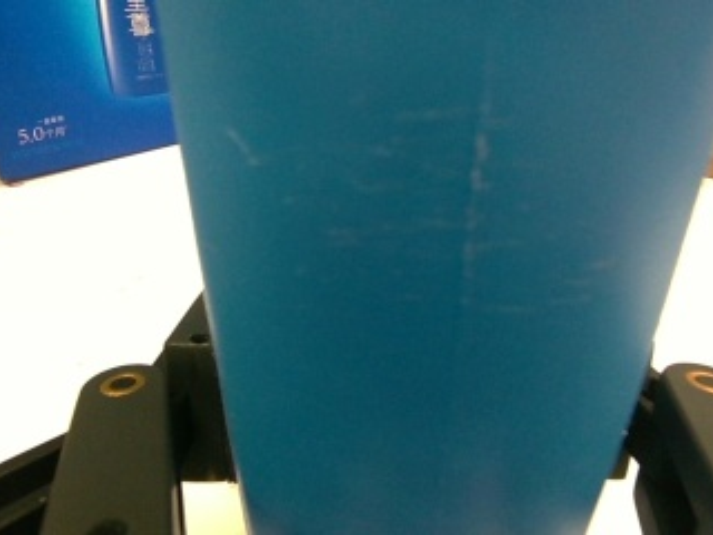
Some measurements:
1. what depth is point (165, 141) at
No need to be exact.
42 centimeters.
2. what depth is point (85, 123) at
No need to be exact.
37 centimeters.
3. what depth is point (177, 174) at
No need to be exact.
37 centimeters.
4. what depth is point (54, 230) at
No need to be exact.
29 centimeters.
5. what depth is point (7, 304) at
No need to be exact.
22 centimeters.
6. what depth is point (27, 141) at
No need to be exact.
34 centimeters.
